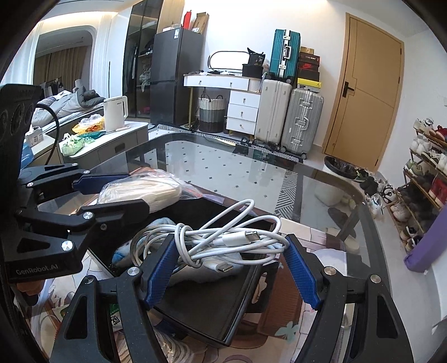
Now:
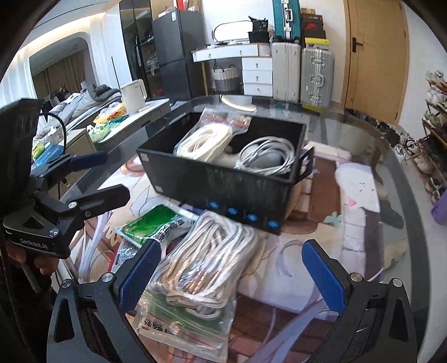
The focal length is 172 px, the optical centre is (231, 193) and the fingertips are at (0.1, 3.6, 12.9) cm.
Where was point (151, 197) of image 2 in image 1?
[93, 270]
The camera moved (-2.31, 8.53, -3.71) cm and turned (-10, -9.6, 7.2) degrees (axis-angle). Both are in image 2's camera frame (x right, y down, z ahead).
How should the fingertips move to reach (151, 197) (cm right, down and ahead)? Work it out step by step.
Match in image 1: (93, 270)
Lens distortion: too large to triangulate
Depth by eye ≈ 23.5 cm
Right of the camera ≈ -11.9 cm
Down from the camera ≈ 0.6 cm
From the fingertips = (right, down, depth) - fingertips = (-11.9, 0.6, 23.5) - (0.1, 3.6, 12.9) = (-12.0, -3.0, 10.6) cm
Between the fingers? no
